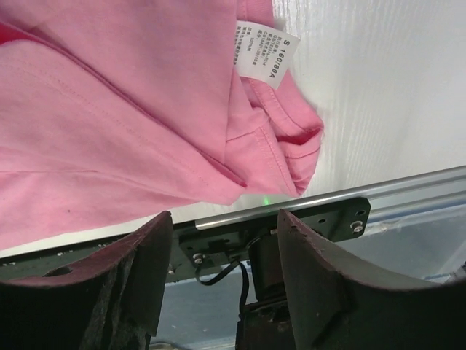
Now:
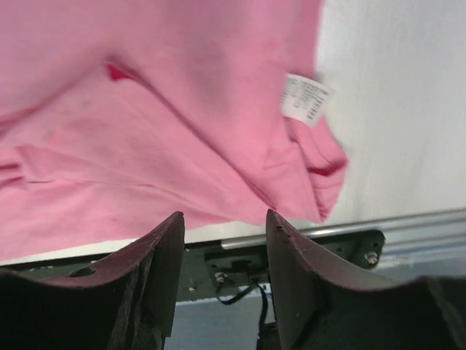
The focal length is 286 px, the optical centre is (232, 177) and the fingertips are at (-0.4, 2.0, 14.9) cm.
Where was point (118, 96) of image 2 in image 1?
[23, 64]
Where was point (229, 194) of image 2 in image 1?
[190, 174]
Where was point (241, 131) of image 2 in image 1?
[192, 99]
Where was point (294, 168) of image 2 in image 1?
[261, 138]
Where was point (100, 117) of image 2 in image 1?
[11, 94]
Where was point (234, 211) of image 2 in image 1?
[197, 192]
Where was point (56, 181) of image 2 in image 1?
out of view
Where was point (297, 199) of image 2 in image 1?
[269, 173]
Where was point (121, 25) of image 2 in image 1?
out of view
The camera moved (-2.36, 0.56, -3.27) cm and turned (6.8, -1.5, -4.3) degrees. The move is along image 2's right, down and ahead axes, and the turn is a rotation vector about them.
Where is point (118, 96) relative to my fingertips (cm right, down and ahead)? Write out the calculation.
Match in image 1: (23, 64)
Lens distortion: small
With the camera's turn undone = (23, 64) rotated by (-6.8, 1.5, 4.3) degrees = (50, 89)
Disparity in x = 50 - 118 = -68 px
Pixels from centre = 50 - 232 = -182 px
Depth = (focal length * move right - pixels from centre * move ahead) / disparity = (286 * (-2.36) - (-182) * (-3.27)) / (-68) = (-674.96 - 595.14) / (-68) = -1270.1 / (-68) = 18.7 cm
Right of the camera = (x - centre x) * depth / focal length = (118 - 232) * 18.7 / 286 = -7.5 cm
Down from the camera = (y - centre y) * depth / focal length = (96 - 177) * 18.7 / 286 = -5.3 cm
From the fingertips = (right, down, depth) - fingertips = (-7.5, -5.3, 18.7) - (-0.4, 2.0, 14.9) = (-7.1, -7.3, 3.8) cm
Would the fingertips close on that exact spot? no
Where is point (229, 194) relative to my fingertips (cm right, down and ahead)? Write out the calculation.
Match in image 1: (190, 174)
Lens distortion: small
With the camera's turn undone = (190, 174) rotated by (-6.8, 1.5, 4.3) degrees = (196, 205)
Disparity in x = 196 - 229 = -33 px
Pixels from centre = 196 - 232 = -36 px
Depth = (focal length * move right - pixels from centre * move ahead) / disparity = (286 * (-2.36) - (-36) * (-3.27)) / (-33) = (-674.96 - 117.72) / (-33) = -792.68 / (-33) = 24.0 cm
Right of the camera = (x - centre x) * depth / focal length = (229 - 232) * 24.0 / 286 = -0.3 cm
Down from the camera = (y - centre y) * depth / focal length = (194 - 177) * 24.0 / 286 = 1.4 cm
From the fingertips = (right, down, depth) - fingertips = (-0.3, 1.4, 24.0) - (-0.4, 2.0, 14.9) = (0.1, -0.6, 9.1) cm
Would the fingertips close on that exact spot? no
